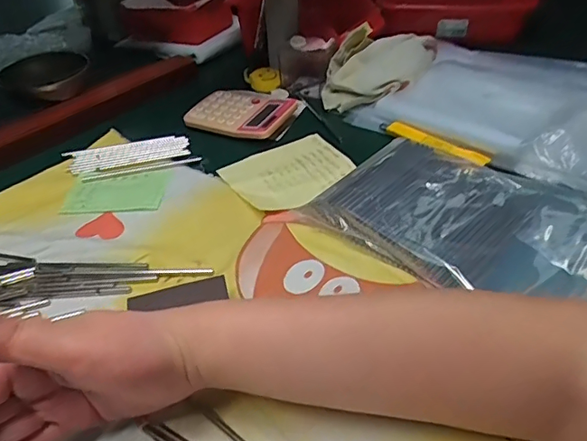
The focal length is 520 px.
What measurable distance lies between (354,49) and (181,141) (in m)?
0.239

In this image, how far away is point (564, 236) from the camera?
0.387m

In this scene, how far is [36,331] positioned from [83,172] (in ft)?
1.057

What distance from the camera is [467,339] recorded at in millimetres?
253

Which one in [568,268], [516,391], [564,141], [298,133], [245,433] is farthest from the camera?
[298,133]

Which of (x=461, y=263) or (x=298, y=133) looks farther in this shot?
(x=298, y=133)

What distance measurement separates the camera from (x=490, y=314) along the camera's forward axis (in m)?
0.249

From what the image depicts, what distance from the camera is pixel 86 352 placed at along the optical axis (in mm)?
241

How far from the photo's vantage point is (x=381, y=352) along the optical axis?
26.1cm

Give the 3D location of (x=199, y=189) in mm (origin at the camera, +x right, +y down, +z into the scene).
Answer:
(-90, -30, 495)

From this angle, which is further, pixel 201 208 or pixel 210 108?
pixel 210 108

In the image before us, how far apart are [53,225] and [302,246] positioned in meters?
0.226

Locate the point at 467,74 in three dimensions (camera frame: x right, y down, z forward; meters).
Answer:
(0.200, -0.168, 0.596)

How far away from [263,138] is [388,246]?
0.213m

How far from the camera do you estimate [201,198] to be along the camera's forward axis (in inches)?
19.02

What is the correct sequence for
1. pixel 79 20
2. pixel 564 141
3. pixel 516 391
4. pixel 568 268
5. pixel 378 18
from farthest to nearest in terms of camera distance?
pixel 79 20 → pixel 378 18 → pixel 564 141 → pixel 568 268 → pixel 516 391

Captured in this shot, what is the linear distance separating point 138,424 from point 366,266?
0.647 ft

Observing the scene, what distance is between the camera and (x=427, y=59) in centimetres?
61.2

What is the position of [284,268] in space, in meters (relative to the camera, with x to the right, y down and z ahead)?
(-0.007, 0.038, 0.406)

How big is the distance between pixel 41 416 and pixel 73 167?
31.4cm

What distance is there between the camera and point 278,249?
0.422 metres

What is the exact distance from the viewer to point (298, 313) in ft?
0.892

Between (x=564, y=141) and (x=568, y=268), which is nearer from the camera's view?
(x=568, y=268)
